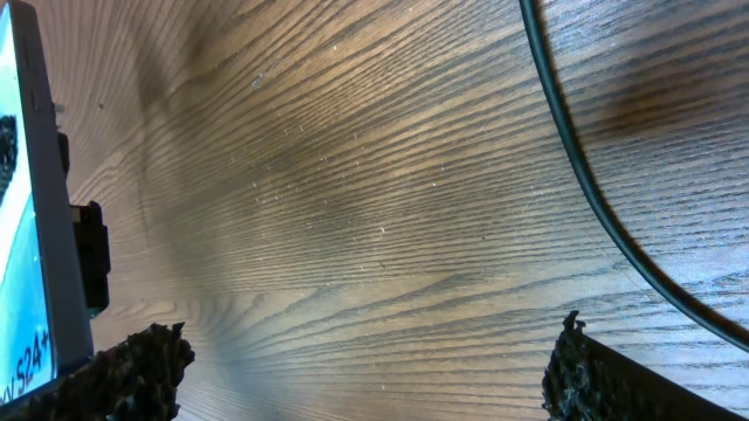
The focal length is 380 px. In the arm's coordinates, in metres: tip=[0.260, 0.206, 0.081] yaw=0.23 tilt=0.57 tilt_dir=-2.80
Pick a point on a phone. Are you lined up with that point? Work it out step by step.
Phone: pixel (45, 329)
Where the gripper would land: (486, 206)
Offset right in the image: about -0.063 m
Offset up in the image: about 0.009 m (measured parallel to the ground, though from here the point appears below the landing spot)
Image right, in the arm's axes = (cos(yaw), sin(yaw)) = (cos(0.23), sin(0.23)) = (0.974, 0.228)
Image up, in the arm's axes = (-sin(yaw), cos(yaw)) = (-0.228, 0.974)
Move = offset right * image right + offset up * image up = -0.063 * (0.974, 0.228) + 0.009 * (-0.228, 0.974) = (-0.063, -0.006) m
Target = tip + move = (0.260, 0.206) + (-0.063, -0.006) = (0.197, 0.200) m
Length of the move = sqrt((-0.063)^2 + (-0.006)^2) = 0.063 m
Lined up (within 0.02 m)? 0.063 >= 0.02, so no
